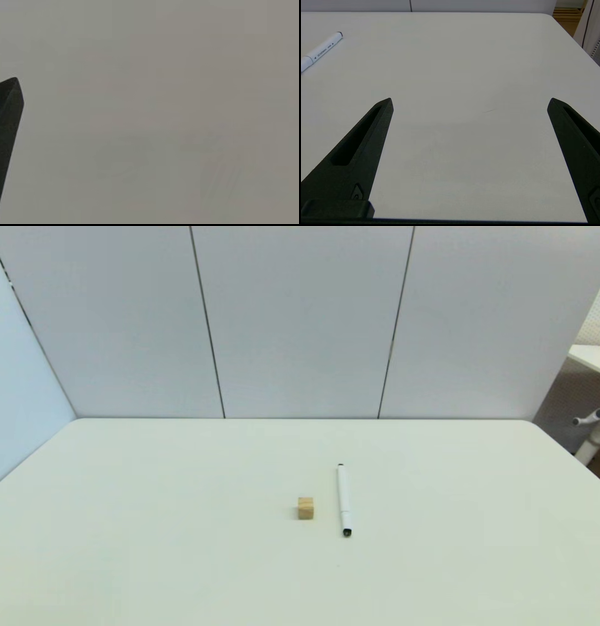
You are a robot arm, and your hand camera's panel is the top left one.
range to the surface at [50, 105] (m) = 0.260
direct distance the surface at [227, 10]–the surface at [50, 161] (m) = 0.178
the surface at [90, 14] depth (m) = 0.333
